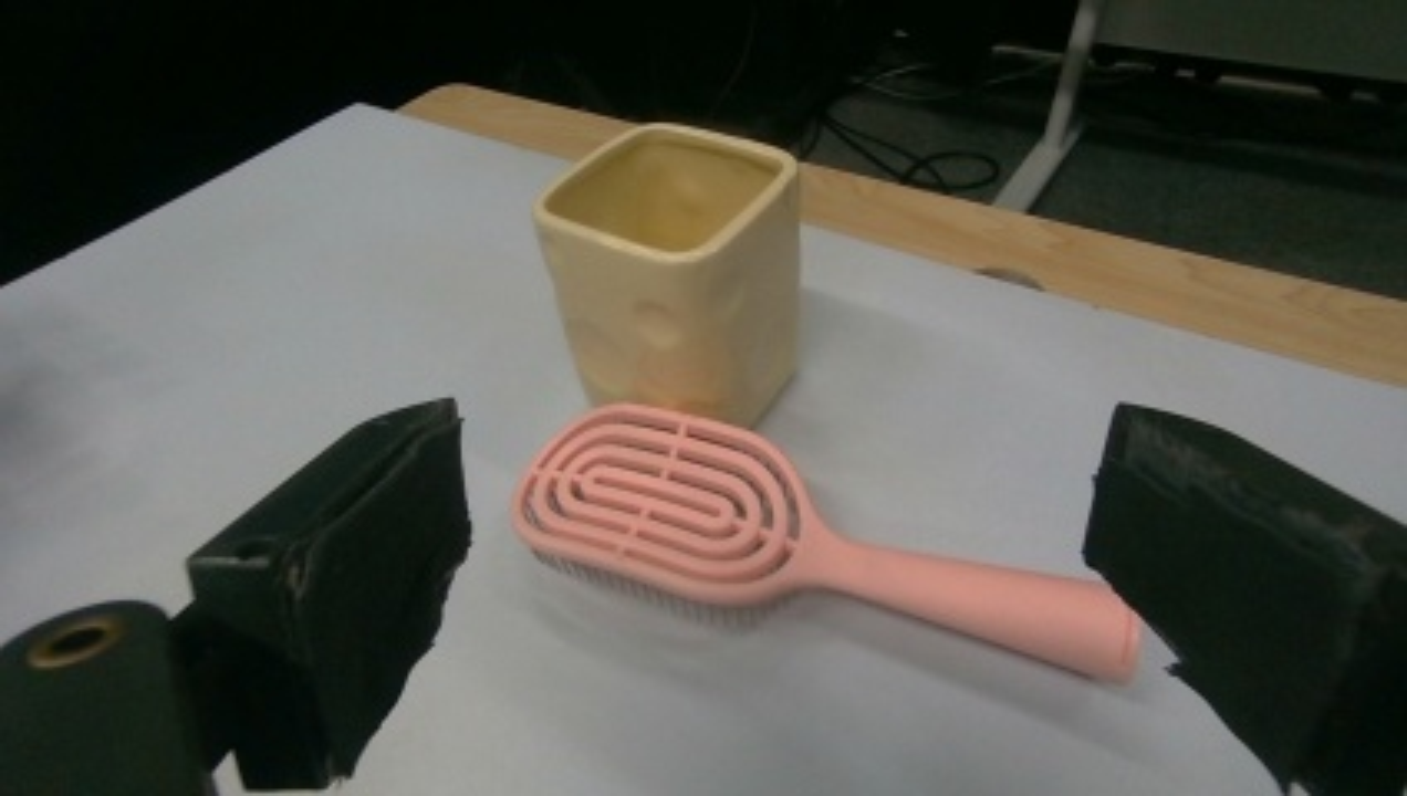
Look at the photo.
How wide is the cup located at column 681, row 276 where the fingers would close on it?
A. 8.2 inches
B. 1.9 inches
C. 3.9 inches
C
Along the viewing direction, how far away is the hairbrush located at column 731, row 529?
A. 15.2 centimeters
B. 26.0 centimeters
B
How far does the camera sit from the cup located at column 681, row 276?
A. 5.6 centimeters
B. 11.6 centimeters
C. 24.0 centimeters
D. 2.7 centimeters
C
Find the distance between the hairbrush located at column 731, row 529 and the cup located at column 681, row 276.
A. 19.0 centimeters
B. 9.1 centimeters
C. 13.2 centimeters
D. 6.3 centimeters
B
